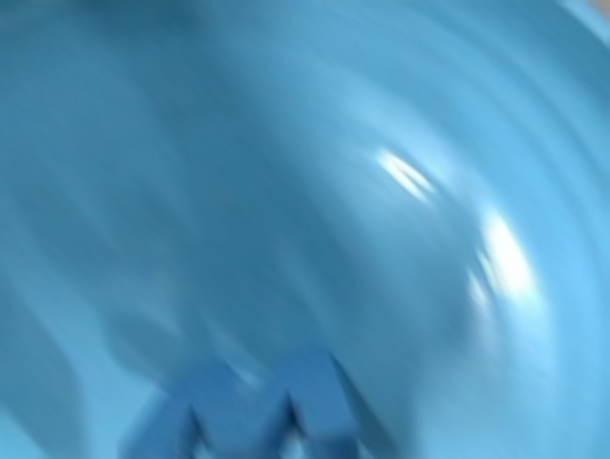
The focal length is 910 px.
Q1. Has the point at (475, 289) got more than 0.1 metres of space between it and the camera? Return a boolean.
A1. True

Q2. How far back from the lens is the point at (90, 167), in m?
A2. 0.154 metres

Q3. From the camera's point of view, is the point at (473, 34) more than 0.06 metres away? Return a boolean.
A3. True

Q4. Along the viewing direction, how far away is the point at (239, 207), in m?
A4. 0.156 metres

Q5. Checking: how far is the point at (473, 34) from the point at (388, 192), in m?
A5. 0.031 metres

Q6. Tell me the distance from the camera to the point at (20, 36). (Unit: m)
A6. 0.146 metres

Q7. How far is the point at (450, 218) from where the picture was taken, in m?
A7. 0.156 metres

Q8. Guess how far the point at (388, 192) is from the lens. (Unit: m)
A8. 0.154 metres

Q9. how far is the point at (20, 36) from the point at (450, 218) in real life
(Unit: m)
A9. 0.078 metres

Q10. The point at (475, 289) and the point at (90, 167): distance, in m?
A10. 0.070 metres

